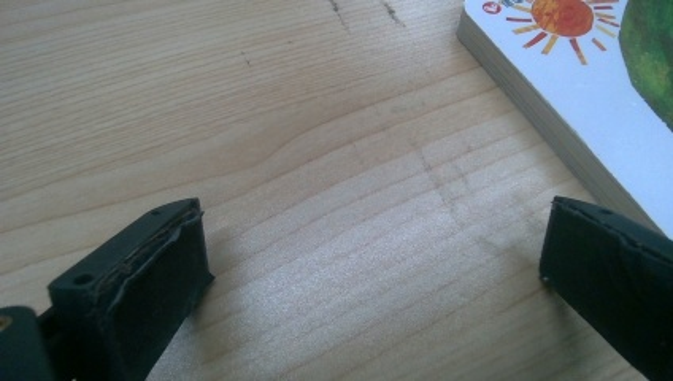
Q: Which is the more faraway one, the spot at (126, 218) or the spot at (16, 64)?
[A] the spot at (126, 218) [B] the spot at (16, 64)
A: [B]
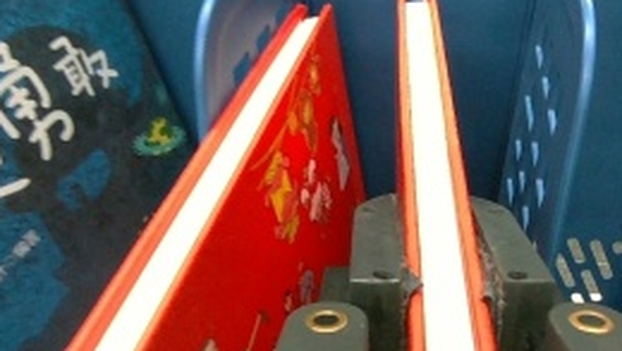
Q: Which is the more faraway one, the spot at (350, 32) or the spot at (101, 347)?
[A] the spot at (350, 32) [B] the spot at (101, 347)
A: [A]
